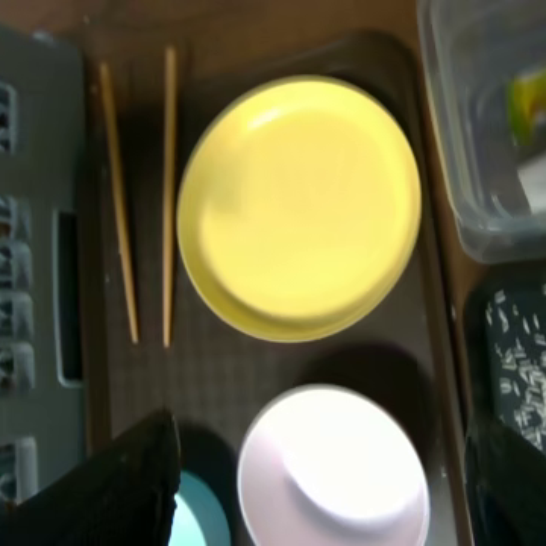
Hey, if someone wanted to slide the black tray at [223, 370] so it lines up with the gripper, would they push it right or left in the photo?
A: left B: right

B

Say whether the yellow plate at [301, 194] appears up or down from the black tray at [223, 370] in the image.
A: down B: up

B

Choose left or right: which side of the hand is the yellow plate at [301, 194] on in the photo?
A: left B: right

A

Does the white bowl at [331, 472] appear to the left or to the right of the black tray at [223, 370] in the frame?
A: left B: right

B

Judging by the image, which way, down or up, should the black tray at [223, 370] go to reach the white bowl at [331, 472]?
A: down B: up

A

